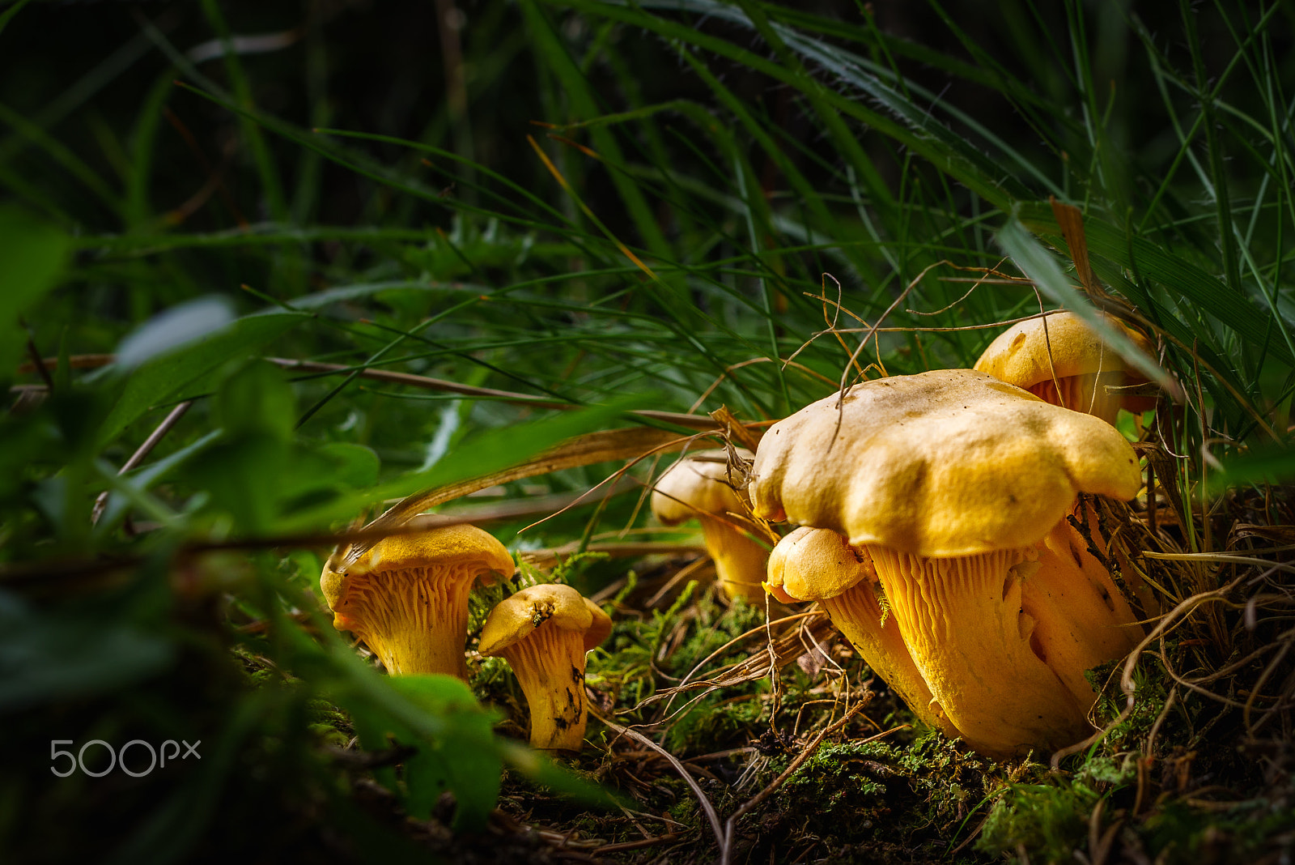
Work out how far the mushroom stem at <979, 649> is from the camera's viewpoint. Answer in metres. 0.148
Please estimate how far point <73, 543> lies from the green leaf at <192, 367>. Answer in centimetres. 5.6
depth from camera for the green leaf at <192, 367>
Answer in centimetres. 14.0
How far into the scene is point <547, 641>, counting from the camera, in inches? 6.9
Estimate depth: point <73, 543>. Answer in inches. 3.6
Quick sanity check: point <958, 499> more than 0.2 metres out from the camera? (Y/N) N.
